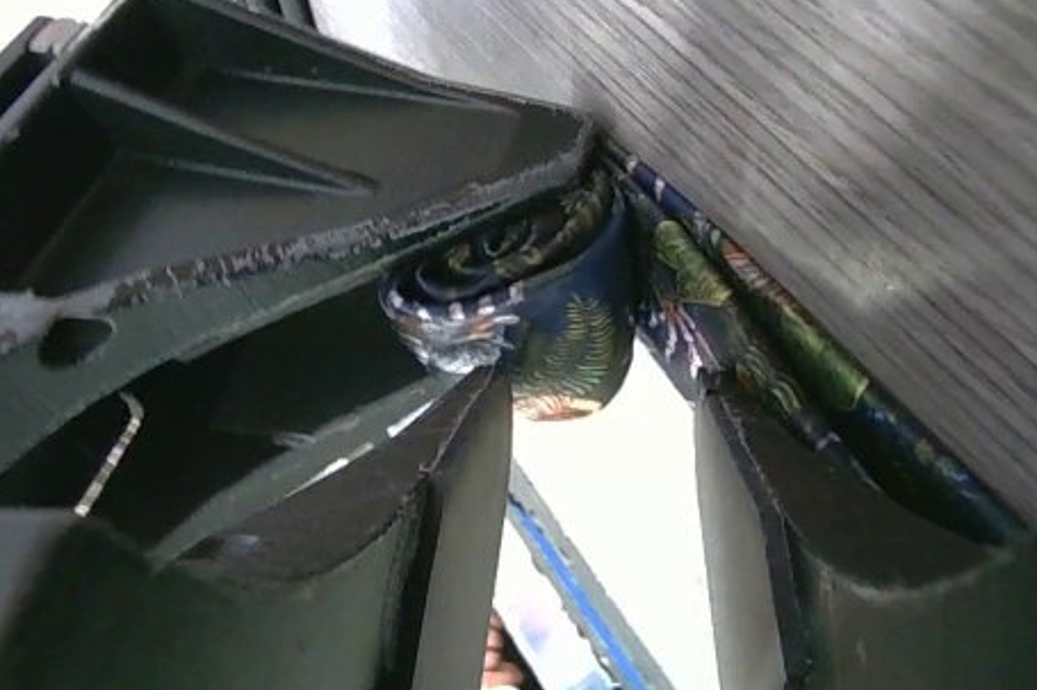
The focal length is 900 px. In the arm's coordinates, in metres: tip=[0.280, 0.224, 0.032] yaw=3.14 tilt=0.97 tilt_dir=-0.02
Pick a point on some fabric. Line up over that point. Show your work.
Fabric: pixel (552, 292)
Where the gripper would land: (683, 338)
Offset right in the image: about -0.010 m
Offset up in the image: about 0.016 m
Image right, in the arm's axes = (cos(yaw), sin(yaw)) = (cos(3.14), sin(3.14)) = (-1.000, 0.002)
Image up, in the arm's axes = (-sin(yaw), cos(yaw)) = (-0.002, -1.000)
Move = offset right * image right + offset up * image up = -0.010 * (-1.000, 0.002) + 0.016 * (-0.002, -1.000) = (0.010, -0.016) m
New position = tip + move = (0.280, 0.224) + (0.010, -0.016) = (0.290, 0.208) m
Distance to move = sqrt(0.010^2 + (-0.016)^2) = 0.019 m
Already lined up (within 0.02 m)? 0.019 < 0.02, so yes
